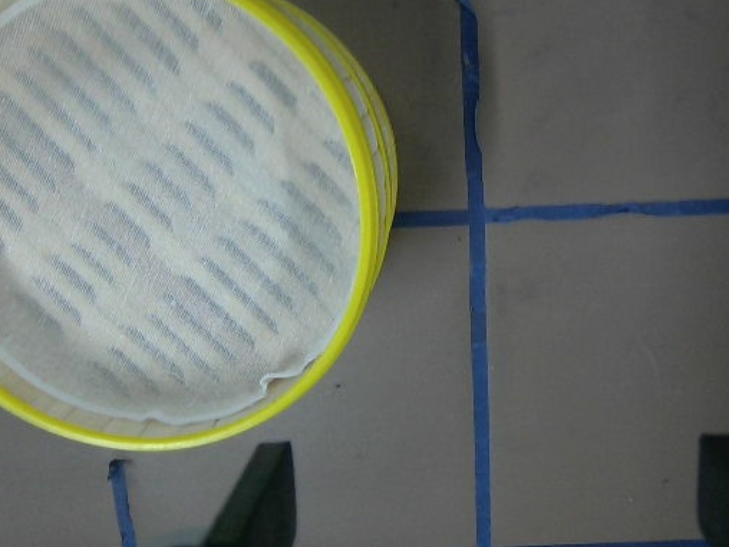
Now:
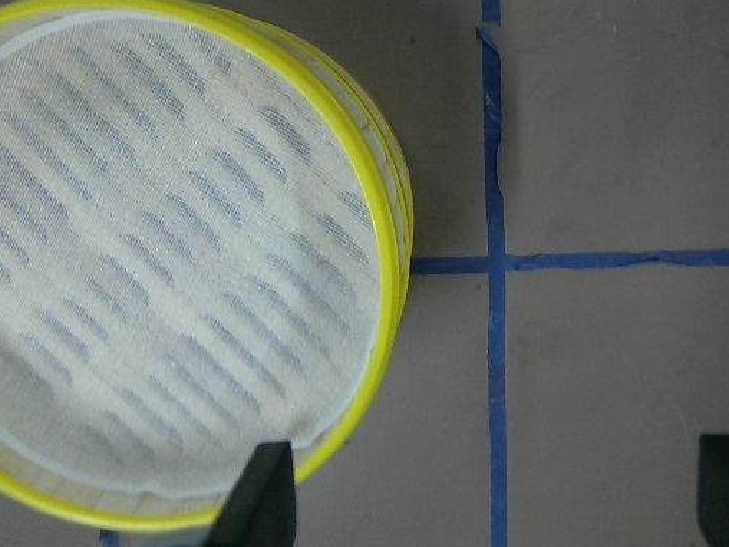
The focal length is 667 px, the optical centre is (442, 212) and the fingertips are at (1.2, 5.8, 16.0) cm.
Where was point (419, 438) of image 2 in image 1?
[406, 382]
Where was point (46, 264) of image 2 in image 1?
[54, 211]
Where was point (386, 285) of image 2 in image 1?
[366, 227]
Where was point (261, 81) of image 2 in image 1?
[250, 36]
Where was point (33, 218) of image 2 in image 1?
[42, 168]
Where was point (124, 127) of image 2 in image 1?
[124, 81]
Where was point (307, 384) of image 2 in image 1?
[297, 320]
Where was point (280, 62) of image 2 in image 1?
[268, 17]
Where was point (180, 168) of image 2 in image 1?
[176, 120]
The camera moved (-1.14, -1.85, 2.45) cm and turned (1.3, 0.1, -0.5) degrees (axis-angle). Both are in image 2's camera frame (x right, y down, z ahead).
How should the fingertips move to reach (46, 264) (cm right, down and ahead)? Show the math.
Match in image 1: (54, 211)
Lens distortion: small
With the camera's turn undone = (54, 211) rotated by (-1.3, -0.1, 0.5) degrees = (52, 223)
Disparity in y = 223 - 264 = -41 px
Pixels from centre = 223 - 212 = 11 px
Depth = (focal length * move down - pixels from centre * move ahead) / disparity = (667 * (-1.85) - 11 * 2.45) / (-41) = (-1233.95 - 26.95) / (-41) = -1260.9 / (-41) = 30.8 cm
Right of the camera = (x - centre x) * depth / focal length = (46 - 442) * 30.8 / 667 = -18.3 cm
Down from the camera = (y - centre y) * depth / focal length = (264 - 212) * 30.8 / 667 = 2.4 cm
From the fingertips = (right, down, depth) - fingertips = (-18.3, 2.4, 30.8) - (1.2, 5.8, 16.0) = (-19.5, -3.4, 14.8) cm
Would closing now pinch that exact spot? no
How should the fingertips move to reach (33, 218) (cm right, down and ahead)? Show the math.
Match in image 1: (42, 168)
Lens distortion: small
With the camera's turn undone = (42, 168) rotated by (-1.3, -0.1, 0.5) degrees = (41, 180)
Disparity in y = 180 - 218 = -38 px
Pixels from centre = 180 - 212 = -32 px
Depth = (focal length * move down - pixels from centre * move ahead) / disparity = (667 * (-1.85) - (-32) * 2.45) / (-38) = (-1233.95 - (-78.4)) / (-38) = -1155.55 / (-38) = 30.4 cm
Right of the camera = (x - centre x) * depth / focal length = (33 - 442) * 30.4 / 667 = -18.6 cm
Down from the camera = (y - centre y) * depth / focal length = (218 - 212) * 30.4 / 667 = 0.3 cm
From the fingertips = (right, down, depth) - fingertips = (-18.6, 0.3, 30.4) - (1.2, 5.8, 16.0) = (-19.8, -5.5, 14.4) cm
Would closing now pinch that exact spot? no
